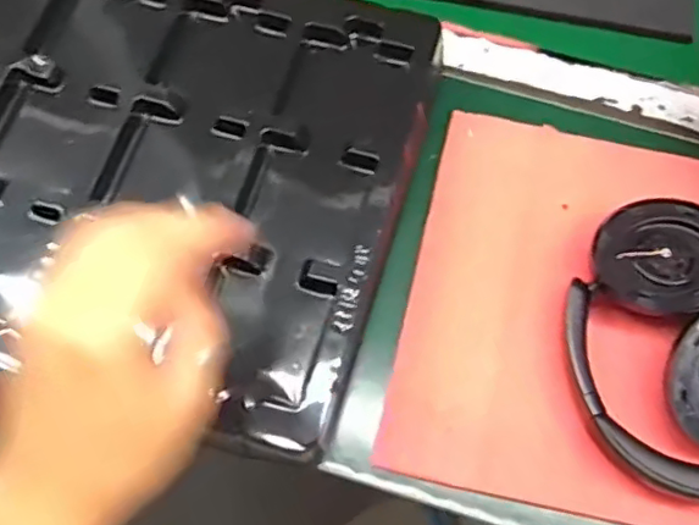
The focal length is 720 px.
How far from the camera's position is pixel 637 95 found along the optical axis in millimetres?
526

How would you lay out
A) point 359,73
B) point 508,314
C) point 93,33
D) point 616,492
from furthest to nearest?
point 93,33
point 359,73
point 508,314
point 616,492

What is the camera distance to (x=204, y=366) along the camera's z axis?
1.015 feet

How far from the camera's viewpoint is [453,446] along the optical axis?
1.406 feet

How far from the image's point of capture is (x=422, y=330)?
17.82 inches

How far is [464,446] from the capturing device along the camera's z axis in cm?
42.8

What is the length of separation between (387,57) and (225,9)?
119 mm

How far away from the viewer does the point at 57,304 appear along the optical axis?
27.9cm

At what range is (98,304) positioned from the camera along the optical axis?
0.926 ft

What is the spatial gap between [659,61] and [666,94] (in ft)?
0.148

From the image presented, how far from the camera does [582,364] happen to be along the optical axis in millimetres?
423

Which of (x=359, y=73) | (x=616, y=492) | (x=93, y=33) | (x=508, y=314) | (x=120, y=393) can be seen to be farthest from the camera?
(x=93, y=33)

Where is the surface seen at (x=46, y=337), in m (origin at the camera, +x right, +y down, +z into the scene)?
(-0.112, 0.028, 0.276)

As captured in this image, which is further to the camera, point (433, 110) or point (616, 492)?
point (433, 110)

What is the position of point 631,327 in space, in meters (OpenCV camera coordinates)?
(0.180, 0.042, 0.450)

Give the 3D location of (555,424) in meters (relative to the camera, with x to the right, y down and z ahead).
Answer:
(0.125, 0.098, 0.430)

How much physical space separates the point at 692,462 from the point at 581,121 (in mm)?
253

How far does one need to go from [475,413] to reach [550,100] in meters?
0.243

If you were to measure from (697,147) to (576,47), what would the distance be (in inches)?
4.99

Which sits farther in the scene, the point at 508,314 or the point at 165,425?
the point at 508,314

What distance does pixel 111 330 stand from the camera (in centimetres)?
28.0

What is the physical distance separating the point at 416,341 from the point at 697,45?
32.3 centimetres

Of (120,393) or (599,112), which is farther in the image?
(599,112)
